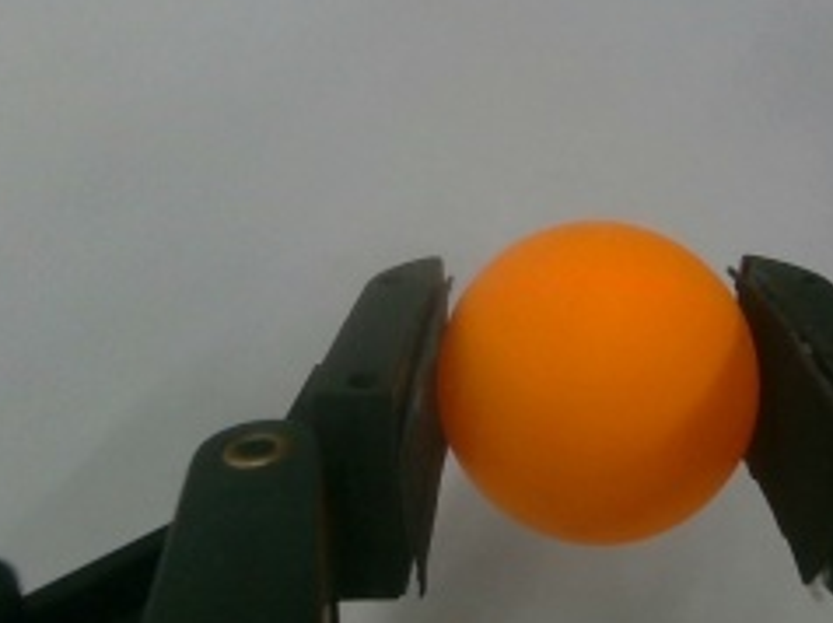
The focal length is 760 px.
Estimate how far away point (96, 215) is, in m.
0.163
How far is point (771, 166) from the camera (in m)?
0.207
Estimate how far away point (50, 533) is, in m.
0.126
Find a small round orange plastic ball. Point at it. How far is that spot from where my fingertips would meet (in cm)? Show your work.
Where the fingertips would meet: at (587, 316), depth: about 11.2 cm
Small round orange plastic ball: at (596, 383), depth: about 6.8 cm
Ahead = object depth - fingertip depth = 6.8 - 11.2 = -4.4 cm
Right of the fingertips: about -0.3 cm
Down from the fingertips: about 0.3 cm
Straight-line distance = sqrt(ahead^2 + right^2 + down^2) = sqrt((-4.4)^2 + (-0.3)^2 + 0.3^2) = 4.4 cm
